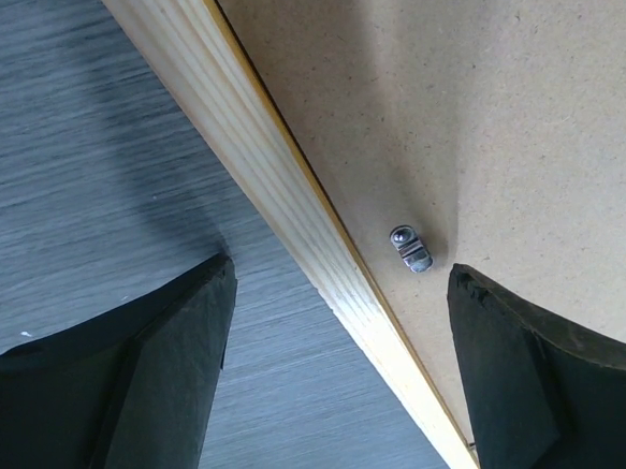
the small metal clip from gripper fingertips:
1 inch
